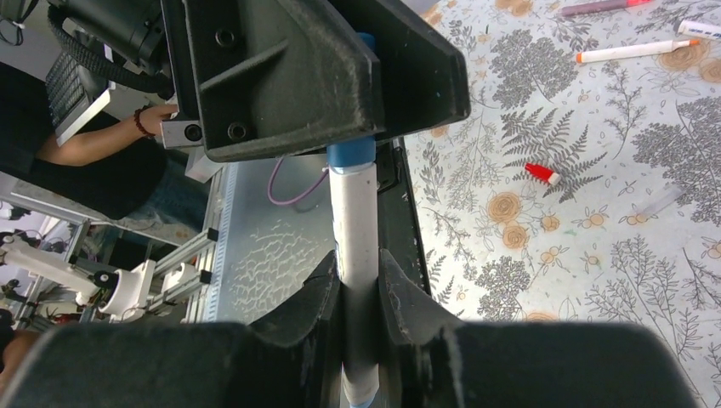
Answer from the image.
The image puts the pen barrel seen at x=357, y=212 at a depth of 0.099 m.
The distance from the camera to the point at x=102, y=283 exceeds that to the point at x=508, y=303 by 0.512 m.
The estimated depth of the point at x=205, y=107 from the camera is 0.117 m.
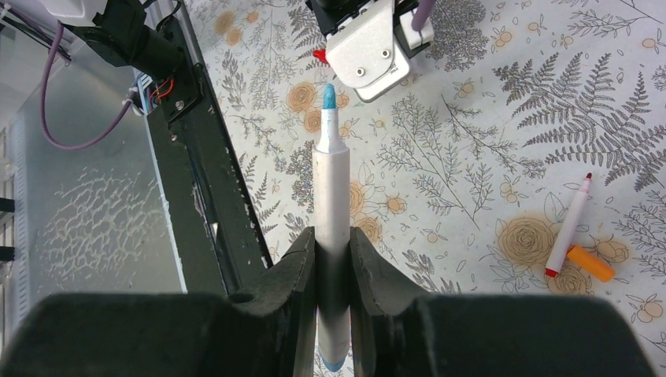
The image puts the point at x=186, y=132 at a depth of 0.497 m.
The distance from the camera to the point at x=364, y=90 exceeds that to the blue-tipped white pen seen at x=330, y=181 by 0.124 m.
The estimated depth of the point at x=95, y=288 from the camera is 0.506 m.
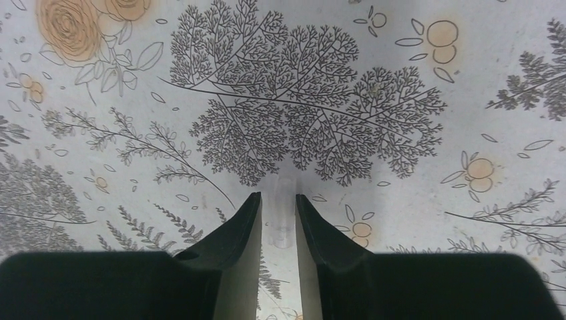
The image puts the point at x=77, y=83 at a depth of 0.160 m.
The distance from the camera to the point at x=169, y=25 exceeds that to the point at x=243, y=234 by 0.043 m.
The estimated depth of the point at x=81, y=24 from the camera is 0.146 m.
